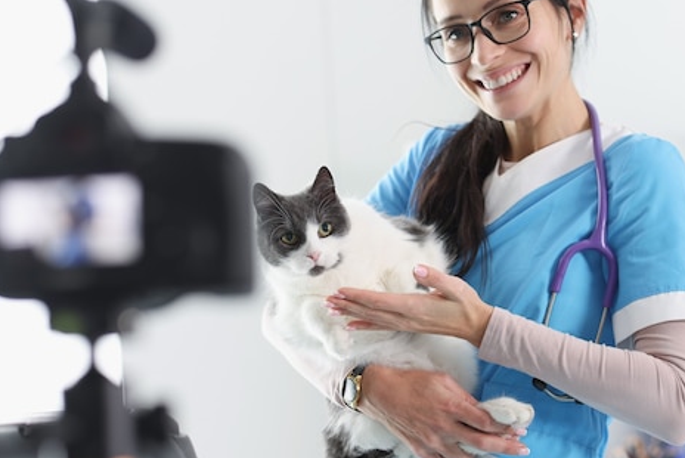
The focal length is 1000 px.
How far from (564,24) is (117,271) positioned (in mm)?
1023

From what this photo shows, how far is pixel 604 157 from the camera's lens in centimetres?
118

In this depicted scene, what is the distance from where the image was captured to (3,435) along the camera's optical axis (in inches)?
11.9

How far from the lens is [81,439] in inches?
11.3

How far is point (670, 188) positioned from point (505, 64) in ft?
0.75

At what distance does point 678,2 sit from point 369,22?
87cm

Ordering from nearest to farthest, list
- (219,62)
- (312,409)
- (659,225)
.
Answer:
(659,225)
(219,62)
(312,409)

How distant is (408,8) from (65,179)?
2.83m

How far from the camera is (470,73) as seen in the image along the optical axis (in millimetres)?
1148

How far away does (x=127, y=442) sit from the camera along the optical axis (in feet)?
0.95

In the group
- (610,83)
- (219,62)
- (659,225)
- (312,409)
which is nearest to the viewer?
(659,225)

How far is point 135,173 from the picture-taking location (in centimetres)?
26

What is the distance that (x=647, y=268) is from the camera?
1061 millimetres

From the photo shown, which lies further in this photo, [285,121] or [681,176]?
[285,121]

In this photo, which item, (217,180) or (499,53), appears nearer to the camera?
(217,180)

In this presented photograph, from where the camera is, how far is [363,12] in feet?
9.43

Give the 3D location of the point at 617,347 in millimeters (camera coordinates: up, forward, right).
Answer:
(-130, 1083, 300)

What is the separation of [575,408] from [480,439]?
149 millimetres

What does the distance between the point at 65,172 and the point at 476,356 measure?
100 centimetres

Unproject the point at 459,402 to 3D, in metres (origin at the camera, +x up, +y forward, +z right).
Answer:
(-0.18, 1.06, 0.12)

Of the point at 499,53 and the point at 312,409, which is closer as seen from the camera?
the point at 499,53

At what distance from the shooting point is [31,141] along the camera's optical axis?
0.85ft

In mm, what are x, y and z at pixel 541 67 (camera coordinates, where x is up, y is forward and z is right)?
(187, 1149, 230)
